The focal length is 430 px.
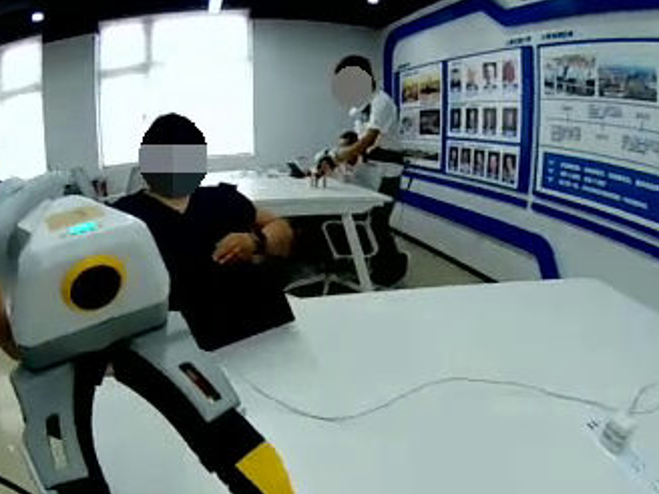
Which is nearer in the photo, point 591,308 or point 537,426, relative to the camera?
point 537,426

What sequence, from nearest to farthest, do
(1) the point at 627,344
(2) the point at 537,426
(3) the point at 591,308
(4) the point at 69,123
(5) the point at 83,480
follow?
(5) the point at 83,480 < (2) the point at 537,426 < (1) the point at 627,344 < (3) the point at 591,308 < (4) the point at 69,123

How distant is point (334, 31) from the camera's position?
457.7cm

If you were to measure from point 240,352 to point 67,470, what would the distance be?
1.499 feet

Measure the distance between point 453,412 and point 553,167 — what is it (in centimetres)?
257.6

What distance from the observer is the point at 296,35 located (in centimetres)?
445.9

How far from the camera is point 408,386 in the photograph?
50.7 centimetres

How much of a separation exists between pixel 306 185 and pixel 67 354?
8.725 feet

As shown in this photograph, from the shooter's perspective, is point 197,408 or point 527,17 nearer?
point 197,408

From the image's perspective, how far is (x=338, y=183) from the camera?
2852 mm

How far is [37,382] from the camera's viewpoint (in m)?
0.149

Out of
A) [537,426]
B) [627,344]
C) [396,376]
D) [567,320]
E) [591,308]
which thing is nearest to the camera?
[537,426]

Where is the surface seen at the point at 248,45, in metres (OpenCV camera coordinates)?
(-0.825, -2.302, 4.316)

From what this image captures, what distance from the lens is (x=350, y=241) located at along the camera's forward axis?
227.1 centimetres

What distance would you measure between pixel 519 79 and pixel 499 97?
27.3cm

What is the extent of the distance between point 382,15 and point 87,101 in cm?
345.5

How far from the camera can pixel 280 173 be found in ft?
11.911

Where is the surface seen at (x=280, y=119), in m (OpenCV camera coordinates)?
(-0.517, -1.453, 4.615)

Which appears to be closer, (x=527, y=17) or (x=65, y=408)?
(x=65, y=408)

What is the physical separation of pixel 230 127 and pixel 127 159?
117.2 centimetres

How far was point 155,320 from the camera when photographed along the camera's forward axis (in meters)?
0.191

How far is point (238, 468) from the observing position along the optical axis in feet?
0.509

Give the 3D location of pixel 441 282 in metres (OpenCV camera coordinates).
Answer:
(0.888, 0.256, 3.290)
